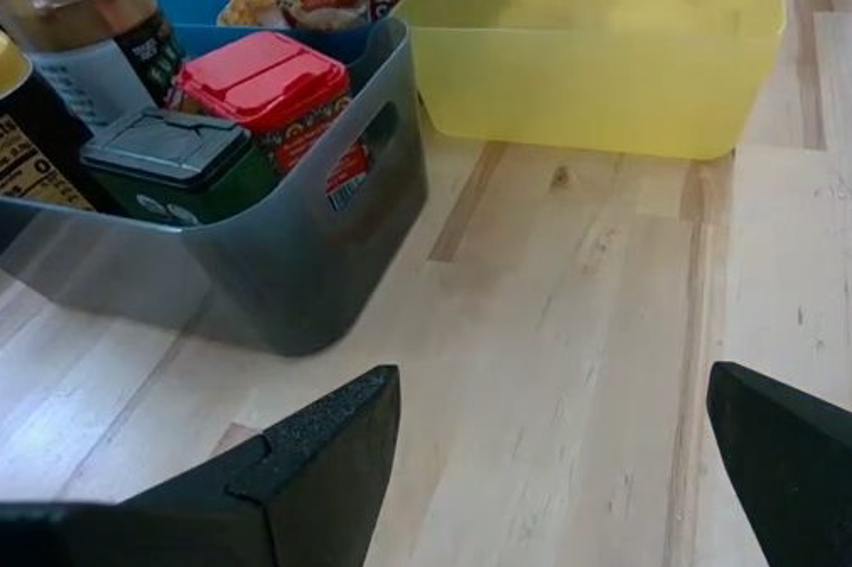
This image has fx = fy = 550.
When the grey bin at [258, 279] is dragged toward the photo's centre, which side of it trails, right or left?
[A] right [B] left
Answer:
[B] left
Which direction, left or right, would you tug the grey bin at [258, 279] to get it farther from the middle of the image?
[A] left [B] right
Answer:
[A] left
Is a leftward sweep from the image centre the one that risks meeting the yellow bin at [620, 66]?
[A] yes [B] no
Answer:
[B] no
